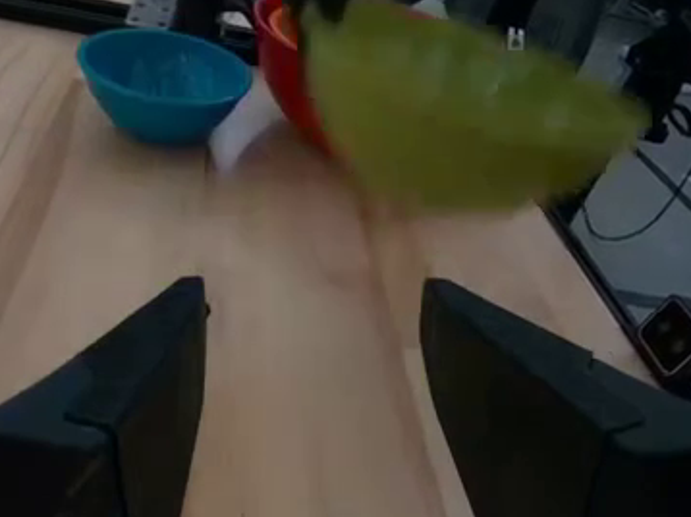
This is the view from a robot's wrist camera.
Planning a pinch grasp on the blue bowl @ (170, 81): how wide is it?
around 13.7 centimeters
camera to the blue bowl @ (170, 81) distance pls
around 60.5 centimeters
